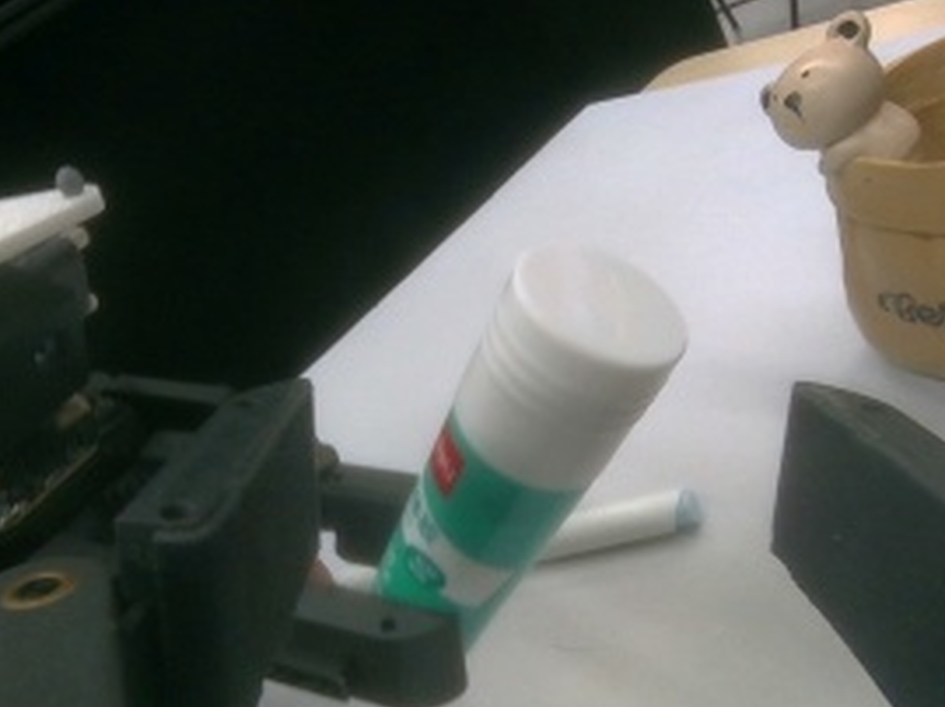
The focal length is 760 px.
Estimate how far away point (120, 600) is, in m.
0.062
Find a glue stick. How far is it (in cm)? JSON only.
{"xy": [579, 351], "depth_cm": 9.5}
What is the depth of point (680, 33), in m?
1.445
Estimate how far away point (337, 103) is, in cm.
123.8
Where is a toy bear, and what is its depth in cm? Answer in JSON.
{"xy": [827, 106], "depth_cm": 18.6}
